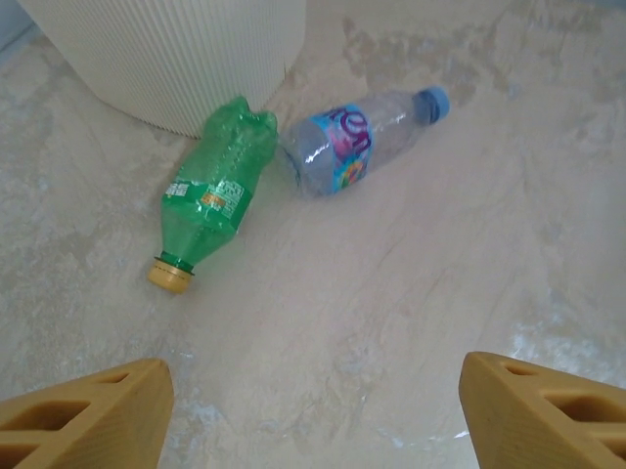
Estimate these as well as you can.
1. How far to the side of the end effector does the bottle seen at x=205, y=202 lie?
3 inches to the left, more or less.
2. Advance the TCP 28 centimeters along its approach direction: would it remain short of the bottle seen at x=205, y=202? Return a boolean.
False
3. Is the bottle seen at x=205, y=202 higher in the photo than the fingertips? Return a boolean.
True.
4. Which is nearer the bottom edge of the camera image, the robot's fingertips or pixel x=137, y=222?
The robot's fingertips are nearer the bottom of the camera image than pixel x=137, y=222.
